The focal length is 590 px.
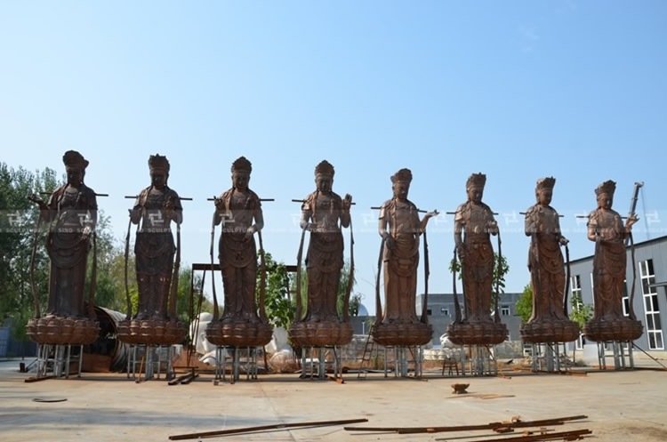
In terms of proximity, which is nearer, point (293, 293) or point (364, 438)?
point (364, 438)

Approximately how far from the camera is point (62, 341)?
11891 mm

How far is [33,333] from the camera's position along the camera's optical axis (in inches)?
469

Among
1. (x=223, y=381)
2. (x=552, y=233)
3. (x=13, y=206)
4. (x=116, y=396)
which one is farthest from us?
(x=13, y=206)

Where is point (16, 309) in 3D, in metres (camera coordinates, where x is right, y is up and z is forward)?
(-15.30, -4.25, 28.30)

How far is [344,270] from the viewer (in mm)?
39875

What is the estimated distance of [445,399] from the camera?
788cm

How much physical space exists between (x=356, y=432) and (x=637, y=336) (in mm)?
11919

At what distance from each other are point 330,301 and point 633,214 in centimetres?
835

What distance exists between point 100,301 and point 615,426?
27.6 m

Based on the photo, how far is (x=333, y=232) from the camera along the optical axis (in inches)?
504

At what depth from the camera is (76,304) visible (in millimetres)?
12484

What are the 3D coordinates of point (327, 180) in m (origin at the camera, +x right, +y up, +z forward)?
(-0.13, 0.89, 13.11)

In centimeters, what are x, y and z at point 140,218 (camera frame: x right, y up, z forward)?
(-415, 6, 1263)

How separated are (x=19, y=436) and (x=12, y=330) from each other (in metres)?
31.8

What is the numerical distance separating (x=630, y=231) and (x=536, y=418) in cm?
1076

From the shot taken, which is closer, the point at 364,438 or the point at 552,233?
the point at 364,438

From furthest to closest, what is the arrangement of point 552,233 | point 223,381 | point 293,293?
point 293,293, point 552,233, point 223,381

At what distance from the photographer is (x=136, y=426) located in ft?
18.5

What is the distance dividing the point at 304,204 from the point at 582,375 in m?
7.04

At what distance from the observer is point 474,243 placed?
45.3 ft

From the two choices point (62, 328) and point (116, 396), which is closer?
point (116, 396)

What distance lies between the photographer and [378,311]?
13.0 meters
